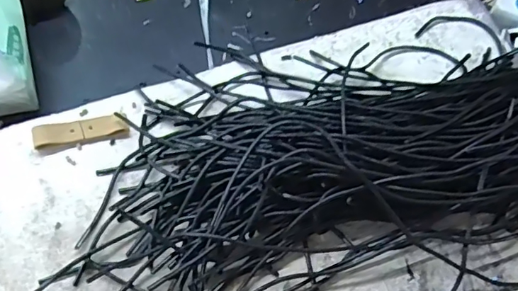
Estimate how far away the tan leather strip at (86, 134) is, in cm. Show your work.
Edges: (32, 139), (128, 125)
True span ≈ 6.4 cm
Apparent span = √((128 - 32)² + (139 - 125)²) = 97 px
Focal length ≈ 490 px
Depth = focal length · true span / apparent span = 490 · 6.4 / 97 = 32.3 cm
